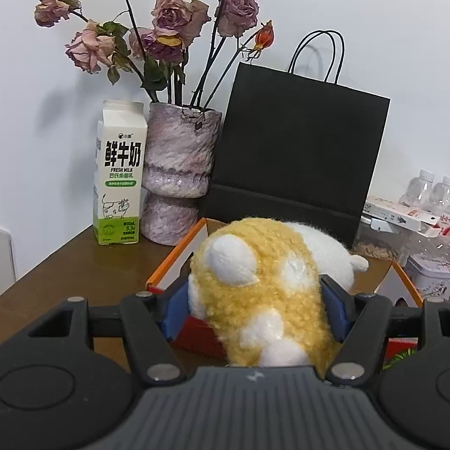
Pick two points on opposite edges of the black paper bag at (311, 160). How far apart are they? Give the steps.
Real size: about 24.9 cm
Edge pixels: (220, 138), (371, 175)
Size in pixels = sqrt((371 - 220)^2 + (175 - 138)^2) = 155 px
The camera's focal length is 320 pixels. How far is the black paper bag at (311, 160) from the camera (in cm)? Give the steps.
Distance = focal length * real size / size in pixels = 320 * 24.9 / 155 = 51.4 cm
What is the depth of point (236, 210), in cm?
51.1
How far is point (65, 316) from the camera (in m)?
0.082
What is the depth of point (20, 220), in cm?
66.0
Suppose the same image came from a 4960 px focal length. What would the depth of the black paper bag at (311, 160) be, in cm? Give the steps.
Distance = focal length * real size / size in pixels = 4960 * 24.9 / 155 = 796.8 cm
